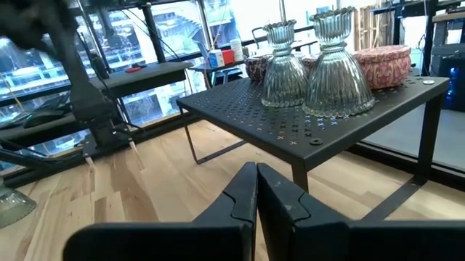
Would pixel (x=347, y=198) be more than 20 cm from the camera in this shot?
Yes.
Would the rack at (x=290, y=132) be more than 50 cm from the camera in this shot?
No.
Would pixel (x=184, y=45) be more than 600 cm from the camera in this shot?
No.
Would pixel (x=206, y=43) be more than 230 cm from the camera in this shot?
Yes.
